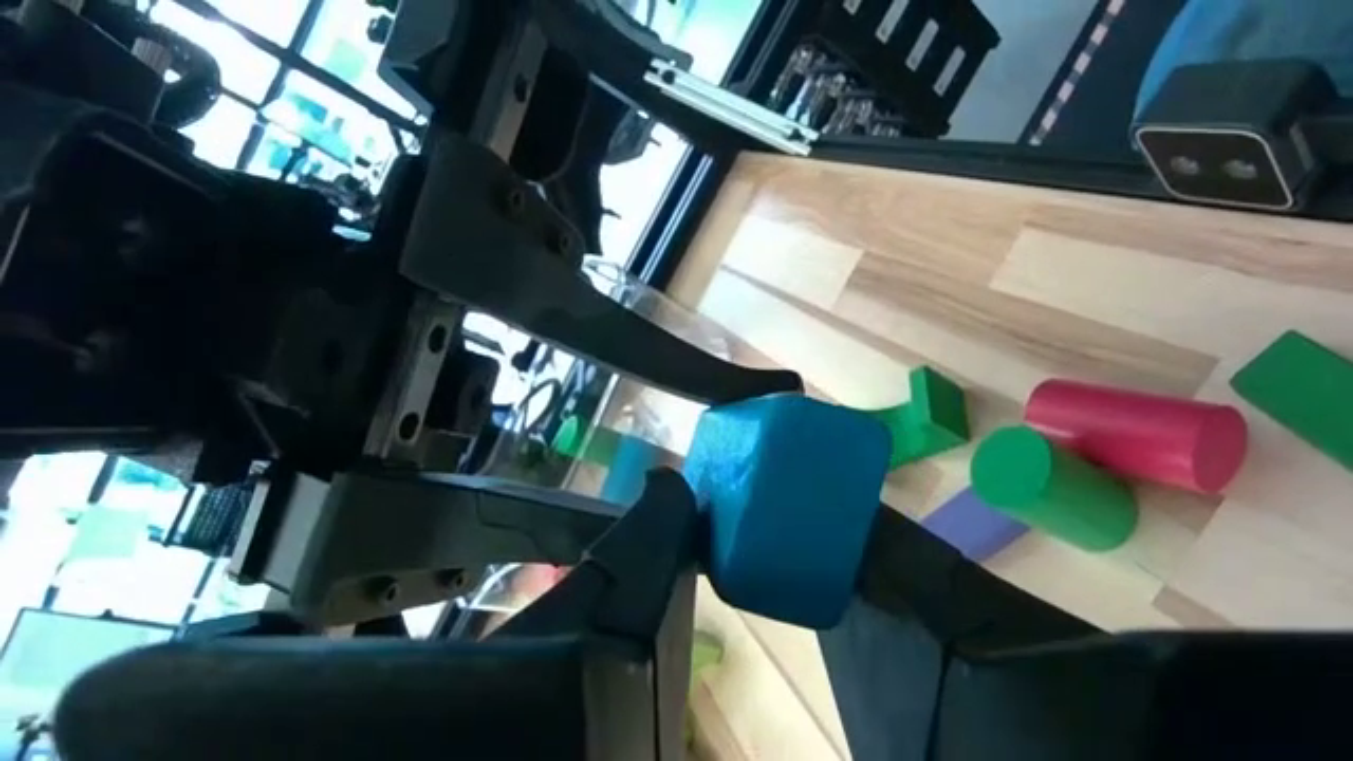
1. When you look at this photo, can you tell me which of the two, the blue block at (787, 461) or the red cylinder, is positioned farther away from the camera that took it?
The red cylinder
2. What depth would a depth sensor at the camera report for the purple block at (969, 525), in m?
0.279 m
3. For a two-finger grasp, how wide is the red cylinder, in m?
0.029 m
